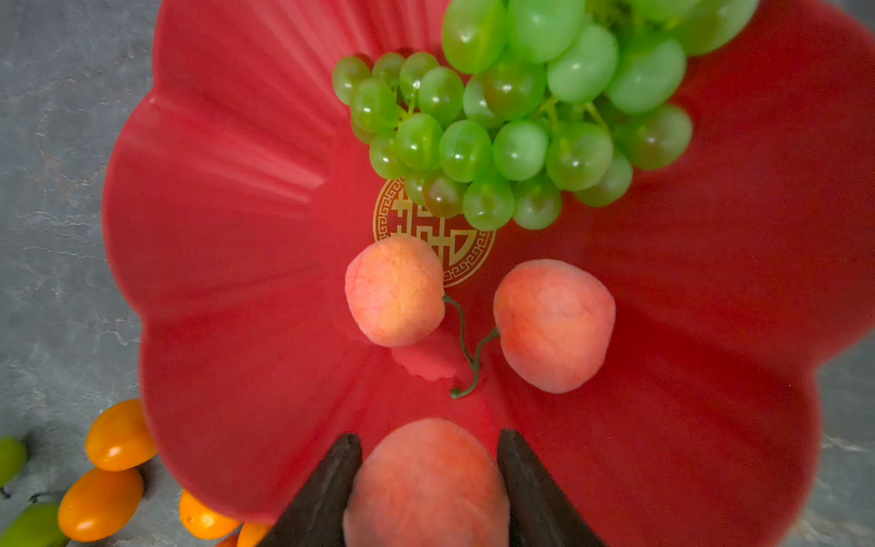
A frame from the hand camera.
<question>How much up or down, in tool terms, separates the jaws' aim from the fruit bowl at (237,237)? (in mm) A rough figure will do. Tell me briefly.</question>
<answer>I'd say 36 mm up.</answer>
<question>How far left/right must the TCP travel to sit in line with the fruit bowl at (237,237)? (in mm) A rough figure will do. Tell me briefly.</question>
<answer>Roughly 92 mm to the left.</answer>
<question>From this vantage point, how far off is the fruit bowl at (237,237)? (in mm) A rough figure will do. Tell me briefly.</question>
<answer>Maybe 147 mm.</answer>
<question>What distance is the peach at (426,497) from the camera at? (in mm) A rough figure will do. Tell me briefly.</question>
<answer>Approximately 73 mm.</answer>
